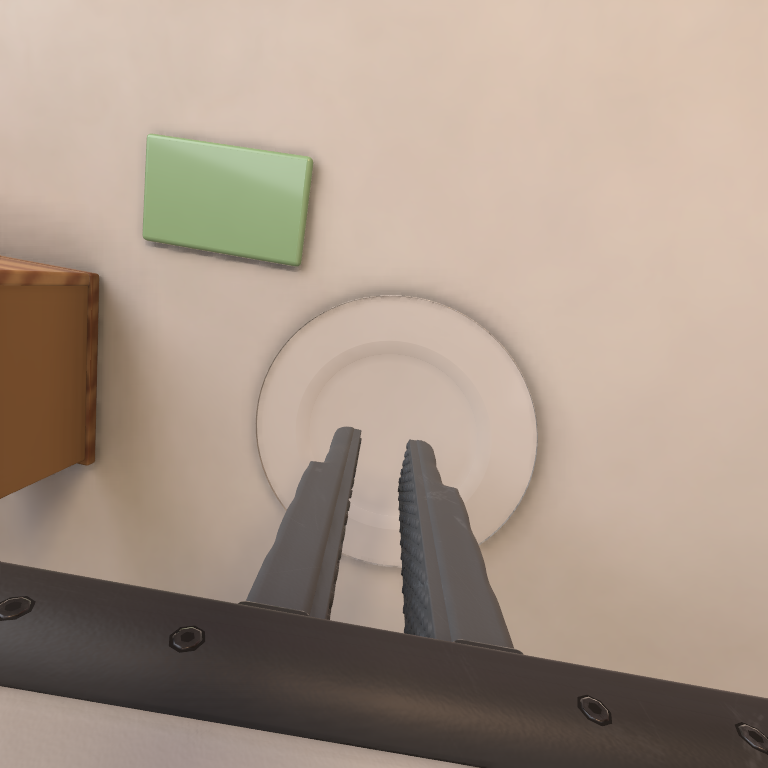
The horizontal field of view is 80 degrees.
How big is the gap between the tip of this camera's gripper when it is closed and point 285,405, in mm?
97

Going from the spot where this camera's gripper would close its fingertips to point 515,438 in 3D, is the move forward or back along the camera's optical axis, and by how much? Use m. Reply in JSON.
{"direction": "forward", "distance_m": 0.057}

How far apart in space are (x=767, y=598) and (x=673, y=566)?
55mm

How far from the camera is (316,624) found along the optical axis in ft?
0.232

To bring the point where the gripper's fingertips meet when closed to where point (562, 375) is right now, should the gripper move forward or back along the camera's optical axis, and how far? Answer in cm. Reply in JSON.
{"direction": "forward", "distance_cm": 5.4}

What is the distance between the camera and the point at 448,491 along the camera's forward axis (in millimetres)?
155

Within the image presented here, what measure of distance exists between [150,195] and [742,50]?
31.5 centimetres

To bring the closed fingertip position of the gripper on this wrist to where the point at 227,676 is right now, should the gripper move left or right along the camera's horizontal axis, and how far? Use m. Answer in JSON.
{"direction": "left", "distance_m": 0.019}

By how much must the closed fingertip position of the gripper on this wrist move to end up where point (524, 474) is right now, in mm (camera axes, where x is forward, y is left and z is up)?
(61, -84, -19)

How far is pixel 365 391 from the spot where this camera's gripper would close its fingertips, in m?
0.075

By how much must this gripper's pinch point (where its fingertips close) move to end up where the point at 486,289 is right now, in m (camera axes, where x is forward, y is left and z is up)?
(0.050, -0.059, 0.087)

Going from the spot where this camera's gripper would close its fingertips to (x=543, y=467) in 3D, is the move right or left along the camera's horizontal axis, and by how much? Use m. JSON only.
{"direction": "right", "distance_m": 0.097}

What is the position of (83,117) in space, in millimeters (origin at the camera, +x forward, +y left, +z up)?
(270, 178, 158)

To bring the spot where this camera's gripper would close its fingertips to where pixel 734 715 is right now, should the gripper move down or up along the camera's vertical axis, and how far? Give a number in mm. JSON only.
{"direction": "down", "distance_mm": 17}

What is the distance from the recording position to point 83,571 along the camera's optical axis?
0.340 m

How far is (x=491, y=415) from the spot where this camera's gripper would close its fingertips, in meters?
0.086

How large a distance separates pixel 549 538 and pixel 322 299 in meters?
0.201

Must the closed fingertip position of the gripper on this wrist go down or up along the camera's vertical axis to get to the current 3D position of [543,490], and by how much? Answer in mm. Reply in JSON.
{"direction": "down", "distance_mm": 30}

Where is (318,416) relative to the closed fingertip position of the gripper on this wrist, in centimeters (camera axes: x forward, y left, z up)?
(7.6, 3.9, 1.4)

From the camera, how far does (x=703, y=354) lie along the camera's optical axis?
0.808 ft
